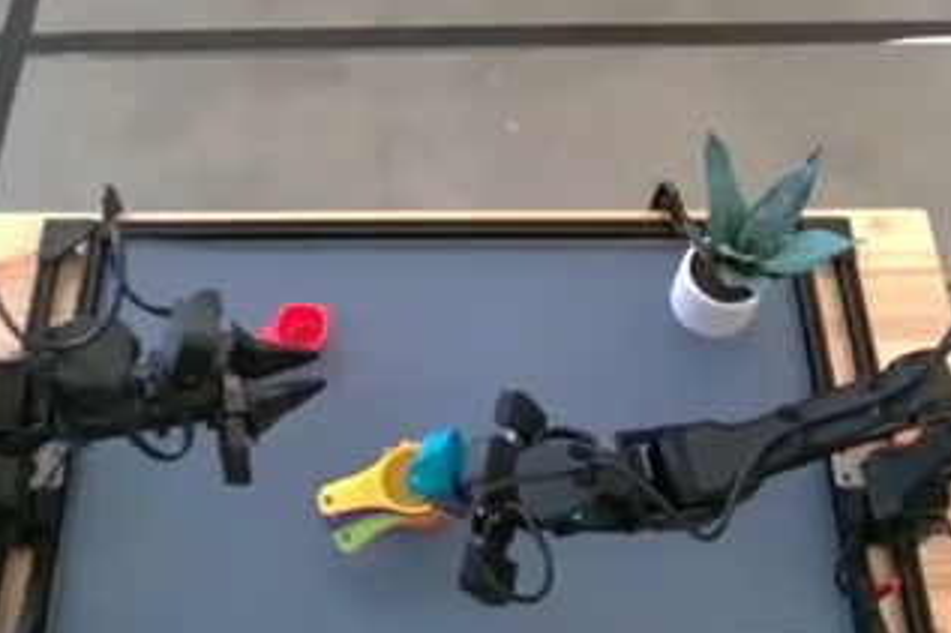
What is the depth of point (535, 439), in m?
0.858
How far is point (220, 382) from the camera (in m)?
0.816
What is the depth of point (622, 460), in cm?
69.2
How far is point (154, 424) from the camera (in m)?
0.791
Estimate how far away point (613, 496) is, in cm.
68.9
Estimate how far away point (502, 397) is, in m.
0.844
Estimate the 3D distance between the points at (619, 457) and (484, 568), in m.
0.154
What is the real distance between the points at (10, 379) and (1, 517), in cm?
21.3
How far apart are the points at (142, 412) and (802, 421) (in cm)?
51.6
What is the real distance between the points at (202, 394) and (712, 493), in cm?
41.0
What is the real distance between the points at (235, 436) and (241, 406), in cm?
4.0
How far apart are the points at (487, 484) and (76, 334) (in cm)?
33.2
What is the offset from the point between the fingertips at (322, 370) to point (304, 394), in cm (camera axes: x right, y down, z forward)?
-1.4, 2.1, -1.8
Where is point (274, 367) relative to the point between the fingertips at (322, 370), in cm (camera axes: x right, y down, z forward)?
-4.3, -0.3, 0.7
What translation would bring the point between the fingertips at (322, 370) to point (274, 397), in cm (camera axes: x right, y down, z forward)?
-3.6, 2.2, -4.1
